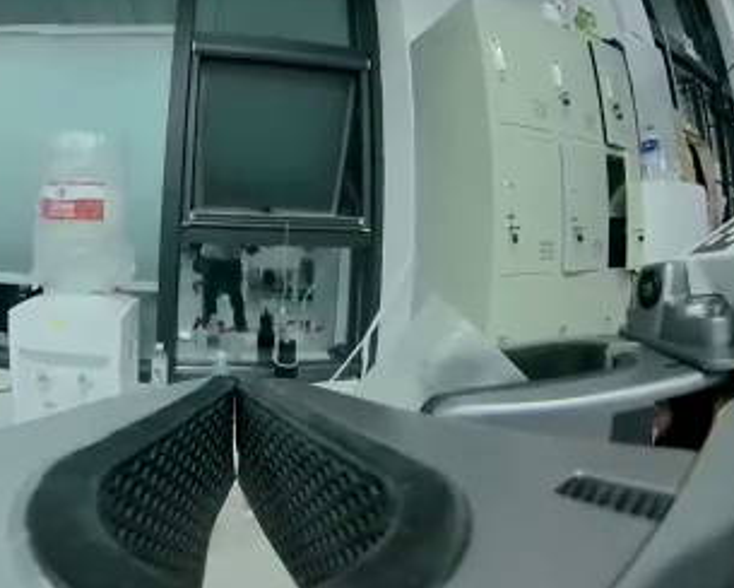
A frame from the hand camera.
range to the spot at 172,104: 3.9 ft
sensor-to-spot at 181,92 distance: 3.9 ft
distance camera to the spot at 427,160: 4.5 ft
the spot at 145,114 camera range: 4.0 ft
